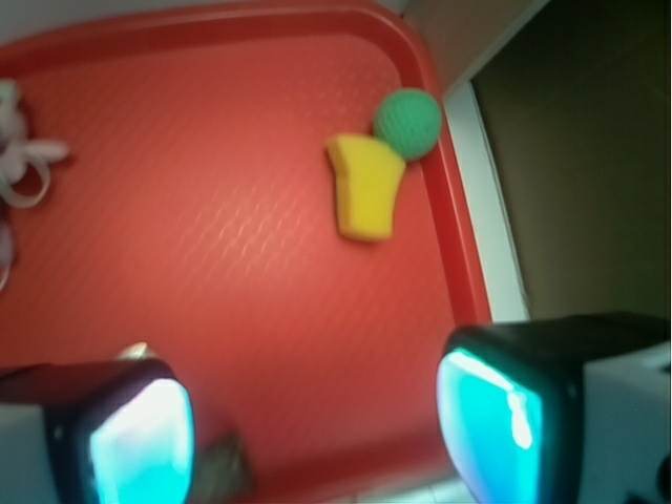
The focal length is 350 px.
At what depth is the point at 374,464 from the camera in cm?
19.6

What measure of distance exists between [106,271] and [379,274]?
0.528 ft

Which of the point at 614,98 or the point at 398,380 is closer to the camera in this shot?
the point at 614,98

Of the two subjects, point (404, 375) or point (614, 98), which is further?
point (404, 375)

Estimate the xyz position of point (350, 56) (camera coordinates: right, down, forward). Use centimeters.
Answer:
(2.1, -13.4, 22.6)

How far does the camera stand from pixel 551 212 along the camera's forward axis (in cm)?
20.3

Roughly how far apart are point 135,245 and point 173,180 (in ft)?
0.144

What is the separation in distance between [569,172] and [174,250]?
22.9 cm

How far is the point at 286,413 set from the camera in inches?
7.88

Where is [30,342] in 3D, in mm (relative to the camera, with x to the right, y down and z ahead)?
(-164, 49, 184)

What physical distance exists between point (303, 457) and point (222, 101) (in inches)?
8.69

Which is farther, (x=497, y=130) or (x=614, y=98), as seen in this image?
(x=497, y=130)

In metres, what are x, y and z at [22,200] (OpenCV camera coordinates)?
(-0.172, -0.033, 0.188)

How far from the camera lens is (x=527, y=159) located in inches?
8.28

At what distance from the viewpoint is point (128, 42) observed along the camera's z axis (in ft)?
0.657

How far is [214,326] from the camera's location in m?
0.199

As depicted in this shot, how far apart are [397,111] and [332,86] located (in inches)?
2.17

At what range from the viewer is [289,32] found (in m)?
0.219

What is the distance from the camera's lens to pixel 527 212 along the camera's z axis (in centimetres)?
22.0

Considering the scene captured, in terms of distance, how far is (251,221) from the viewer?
208mm

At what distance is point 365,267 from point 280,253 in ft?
0.174
